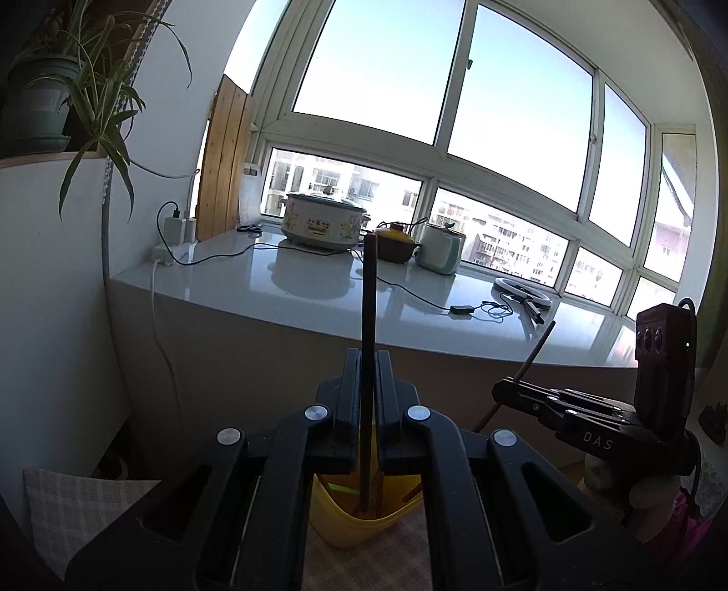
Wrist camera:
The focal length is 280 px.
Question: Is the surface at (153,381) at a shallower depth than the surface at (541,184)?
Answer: yes

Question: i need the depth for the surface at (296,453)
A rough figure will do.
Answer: ~6cm

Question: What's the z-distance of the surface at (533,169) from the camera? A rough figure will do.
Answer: ~107cm

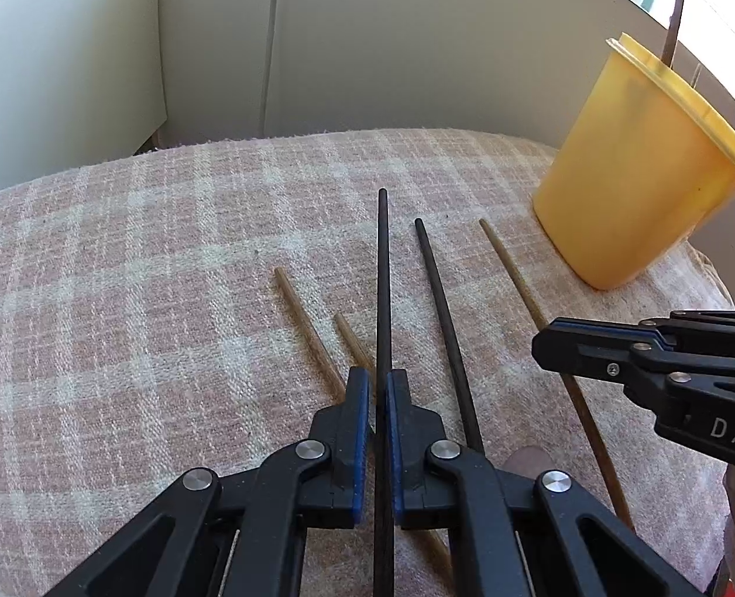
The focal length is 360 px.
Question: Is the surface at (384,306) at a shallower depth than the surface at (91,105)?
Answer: yes

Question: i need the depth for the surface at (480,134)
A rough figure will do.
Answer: ~27cm

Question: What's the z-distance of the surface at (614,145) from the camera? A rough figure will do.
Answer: ~15cm

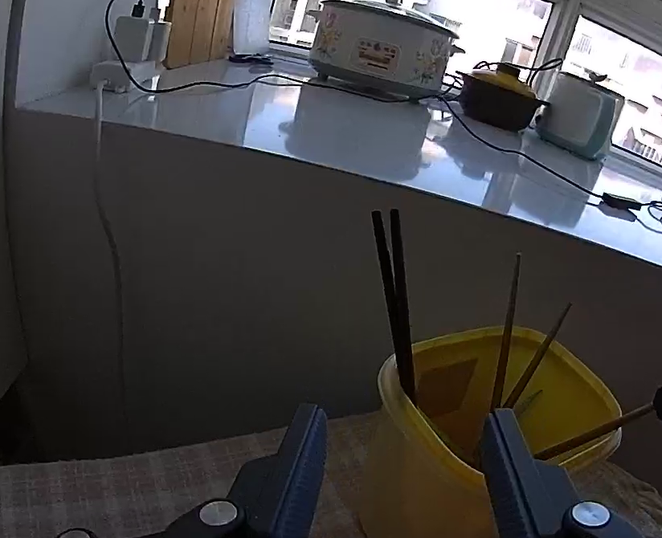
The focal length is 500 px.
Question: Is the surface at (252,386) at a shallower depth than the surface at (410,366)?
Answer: no

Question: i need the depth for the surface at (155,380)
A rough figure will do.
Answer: ~51cm

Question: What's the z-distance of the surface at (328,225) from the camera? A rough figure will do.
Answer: ~42cm

